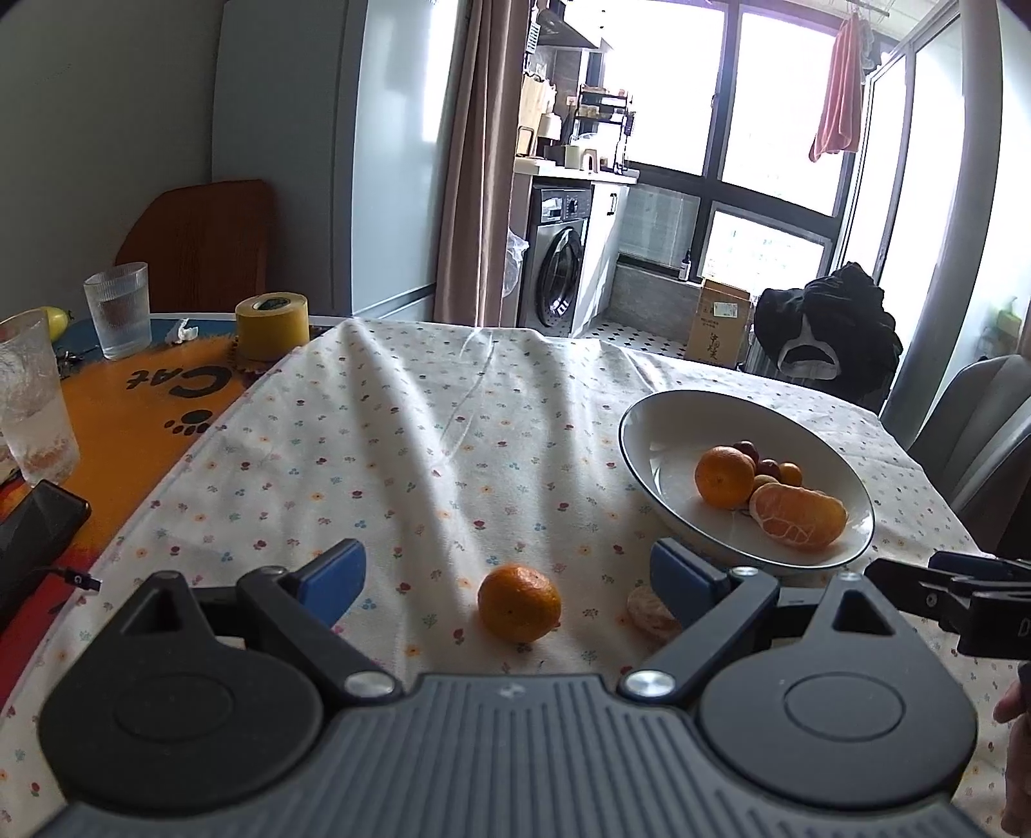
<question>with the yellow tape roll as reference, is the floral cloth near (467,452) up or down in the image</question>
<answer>down</answer>
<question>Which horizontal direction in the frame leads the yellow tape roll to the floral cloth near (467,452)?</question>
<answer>right</answer>
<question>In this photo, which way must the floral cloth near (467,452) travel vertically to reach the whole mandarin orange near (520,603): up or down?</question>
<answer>down</answer>
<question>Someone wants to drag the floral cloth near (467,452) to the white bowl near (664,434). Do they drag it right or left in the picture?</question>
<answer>right</answer>
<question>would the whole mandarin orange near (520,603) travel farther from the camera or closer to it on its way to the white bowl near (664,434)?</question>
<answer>farther</answer>
